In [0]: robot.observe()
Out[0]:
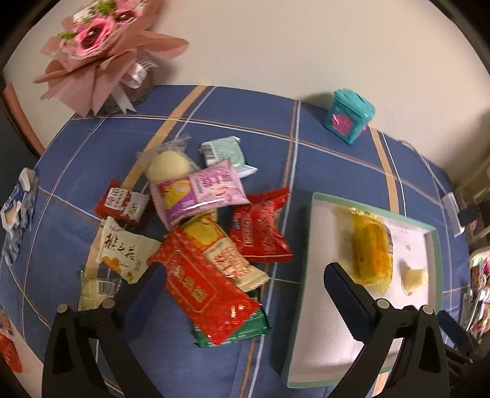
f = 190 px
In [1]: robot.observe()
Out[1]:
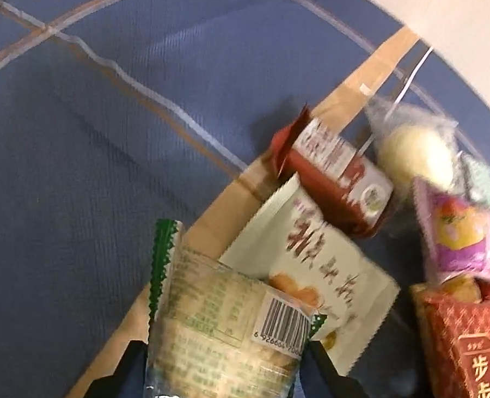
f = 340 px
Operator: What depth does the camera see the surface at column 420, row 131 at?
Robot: 20.0 cm
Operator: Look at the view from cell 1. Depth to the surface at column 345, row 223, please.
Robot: 17.4 cm
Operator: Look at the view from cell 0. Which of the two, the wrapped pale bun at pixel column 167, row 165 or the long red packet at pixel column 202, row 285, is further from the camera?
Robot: The wrapped pale bun
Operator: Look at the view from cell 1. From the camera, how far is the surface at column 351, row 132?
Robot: 23.1 cm
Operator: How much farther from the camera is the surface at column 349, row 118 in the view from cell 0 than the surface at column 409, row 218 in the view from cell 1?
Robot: 7.3 cm
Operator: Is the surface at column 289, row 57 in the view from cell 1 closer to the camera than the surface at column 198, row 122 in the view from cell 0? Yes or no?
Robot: Yes
